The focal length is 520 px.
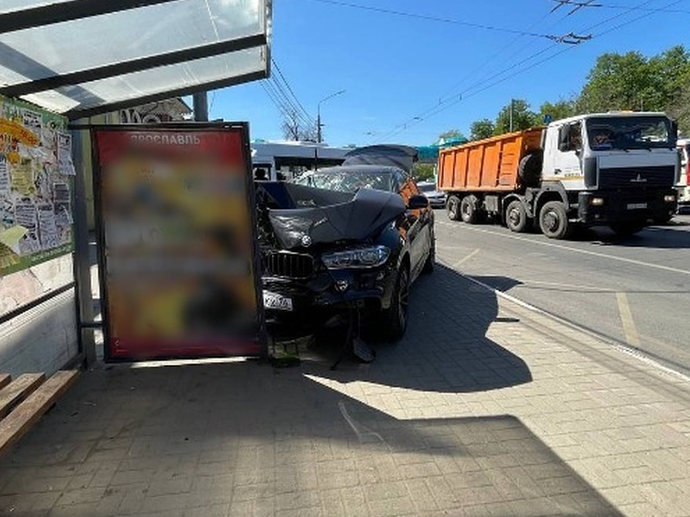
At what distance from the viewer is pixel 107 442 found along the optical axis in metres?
3.33

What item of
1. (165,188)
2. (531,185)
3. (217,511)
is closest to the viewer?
(217,511)

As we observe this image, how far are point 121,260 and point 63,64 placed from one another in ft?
5.16

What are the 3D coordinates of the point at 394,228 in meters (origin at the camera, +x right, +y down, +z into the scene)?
(0.49, -0.31, 5.31)

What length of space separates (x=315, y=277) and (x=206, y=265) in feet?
3.12

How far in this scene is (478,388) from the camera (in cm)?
423

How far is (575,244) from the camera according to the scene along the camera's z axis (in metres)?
13.0

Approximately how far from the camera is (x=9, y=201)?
350 cm

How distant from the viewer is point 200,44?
4.61 meters

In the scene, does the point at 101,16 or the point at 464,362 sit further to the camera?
the point at 464,362

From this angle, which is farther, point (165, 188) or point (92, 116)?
point (92, 116)

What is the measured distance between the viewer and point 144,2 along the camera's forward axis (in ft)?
11.0

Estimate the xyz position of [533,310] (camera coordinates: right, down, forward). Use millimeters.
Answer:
(2392, 666, 6731)

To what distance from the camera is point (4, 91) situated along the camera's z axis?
3.75m

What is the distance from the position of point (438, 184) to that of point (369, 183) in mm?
15720

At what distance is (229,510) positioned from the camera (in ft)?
8.63

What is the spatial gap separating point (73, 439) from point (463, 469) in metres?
2.51

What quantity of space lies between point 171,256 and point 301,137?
50140 millimetres

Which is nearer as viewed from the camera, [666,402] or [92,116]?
[666,402]

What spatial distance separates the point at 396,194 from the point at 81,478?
4.40 m

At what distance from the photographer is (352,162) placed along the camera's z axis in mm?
15613

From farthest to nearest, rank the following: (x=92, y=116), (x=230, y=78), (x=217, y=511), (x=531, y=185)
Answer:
1. (x=531, y=185)
2. (x=230, y=78)
3. (x=92, y=116)
4. (x=217, y=511)

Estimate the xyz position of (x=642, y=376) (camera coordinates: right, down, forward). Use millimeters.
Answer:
(2467, 986, 4437)
